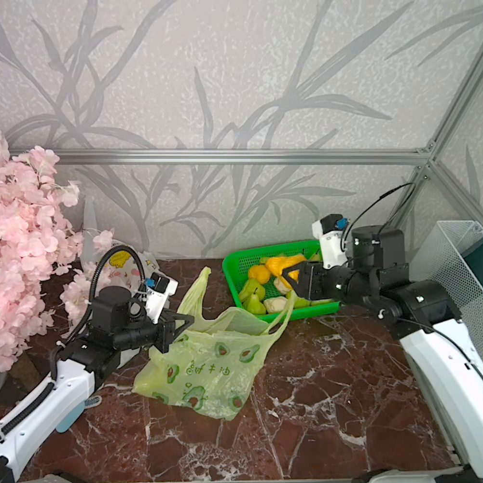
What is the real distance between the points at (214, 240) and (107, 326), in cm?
69.6
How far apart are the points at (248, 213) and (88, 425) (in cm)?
77.4
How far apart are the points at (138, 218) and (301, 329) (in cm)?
61.2
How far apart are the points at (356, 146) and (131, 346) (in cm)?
81.4
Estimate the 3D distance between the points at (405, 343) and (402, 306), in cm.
5.6
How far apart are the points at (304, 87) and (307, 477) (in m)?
0.913
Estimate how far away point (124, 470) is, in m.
0.809
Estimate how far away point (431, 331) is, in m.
0.445
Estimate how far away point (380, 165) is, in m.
1.009
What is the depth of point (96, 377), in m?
0.571
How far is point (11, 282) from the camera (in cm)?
54.7
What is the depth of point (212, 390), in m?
0.814
